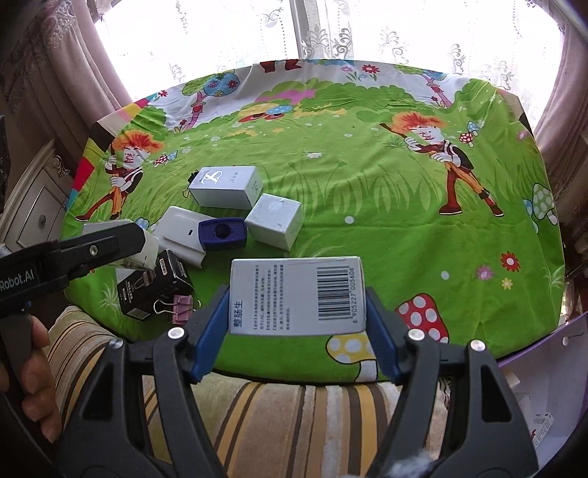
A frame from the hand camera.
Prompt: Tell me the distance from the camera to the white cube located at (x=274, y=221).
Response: 21.3 centimetres

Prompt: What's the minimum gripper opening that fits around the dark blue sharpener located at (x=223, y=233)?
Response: 3.3 centimetres

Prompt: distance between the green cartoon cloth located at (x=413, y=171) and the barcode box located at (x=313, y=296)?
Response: 25.3 centimetres

